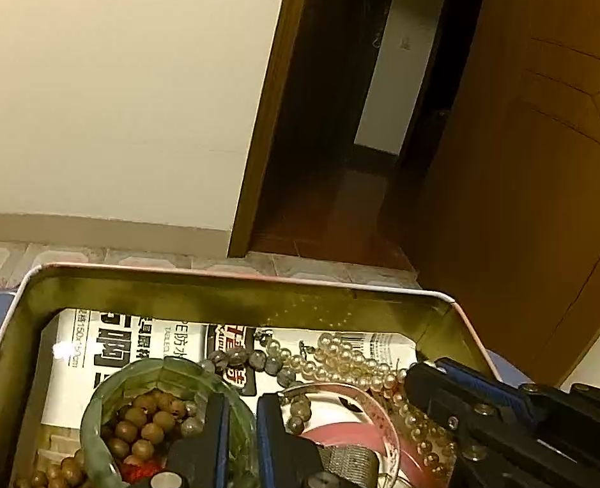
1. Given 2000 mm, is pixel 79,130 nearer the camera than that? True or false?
true
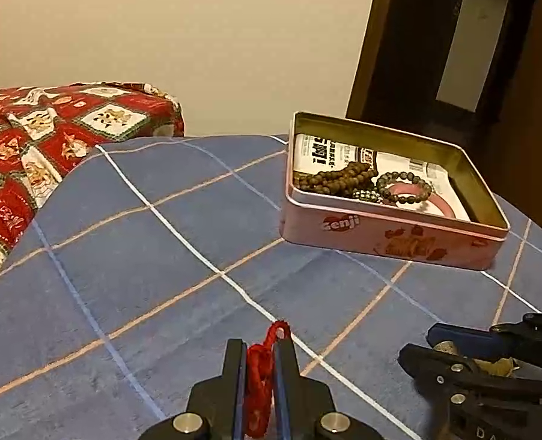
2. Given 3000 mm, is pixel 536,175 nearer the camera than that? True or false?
true
